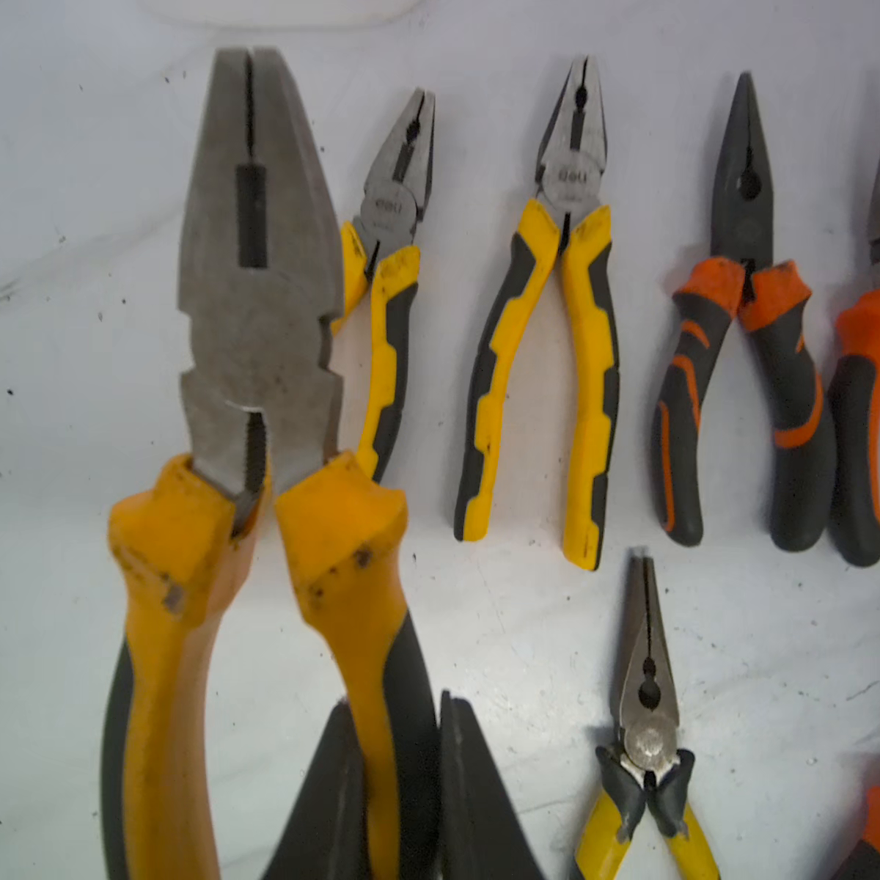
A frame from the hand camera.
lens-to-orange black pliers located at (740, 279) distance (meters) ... 0.17
